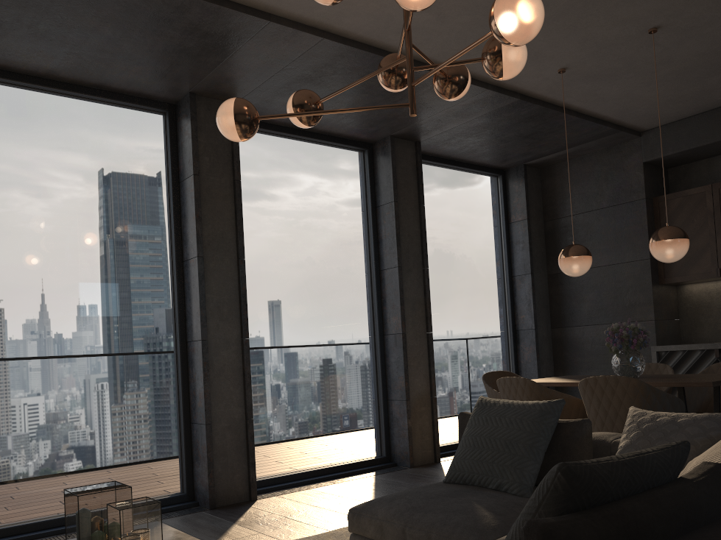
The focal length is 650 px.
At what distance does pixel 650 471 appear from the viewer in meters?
1.49

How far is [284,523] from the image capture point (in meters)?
3.97

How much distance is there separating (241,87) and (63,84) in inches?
47.0

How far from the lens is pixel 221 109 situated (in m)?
2.92

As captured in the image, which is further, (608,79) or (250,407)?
(608,79)

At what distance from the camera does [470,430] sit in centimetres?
314

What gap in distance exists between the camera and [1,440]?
402cm

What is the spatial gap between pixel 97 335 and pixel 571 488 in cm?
388

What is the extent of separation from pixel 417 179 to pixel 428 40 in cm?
192

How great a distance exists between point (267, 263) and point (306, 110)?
7.31 ft

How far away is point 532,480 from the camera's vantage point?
2.76m

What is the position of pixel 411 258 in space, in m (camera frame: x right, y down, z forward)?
(0.47, -0.10, 6.03)

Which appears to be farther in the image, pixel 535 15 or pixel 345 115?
pixel 345 115

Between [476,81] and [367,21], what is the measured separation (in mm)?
1256

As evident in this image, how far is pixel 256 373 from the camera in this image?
17.0 ft

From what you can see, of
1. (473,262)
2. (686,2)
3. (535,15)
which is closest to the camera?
(535,15)

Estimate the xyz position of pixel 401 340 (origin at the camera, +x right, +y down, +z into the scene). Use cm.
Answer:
(36, 64, 580)

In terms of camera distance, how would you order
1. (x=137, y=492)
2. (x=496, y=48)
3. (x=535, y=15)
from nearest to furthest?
1. (x=535, y=15)
2. (x=496, y=48)
3. (x=137, y=492)

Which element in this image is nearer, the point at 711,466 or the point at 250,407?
the point at 711,466

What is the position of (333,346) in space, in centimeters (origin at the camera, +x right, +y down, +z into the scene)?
(-23, 67, 568)

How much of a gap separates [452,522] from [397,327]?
11.2 feet

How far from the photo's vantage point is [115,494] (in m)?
2.39

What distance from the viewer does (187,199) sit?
4854mm
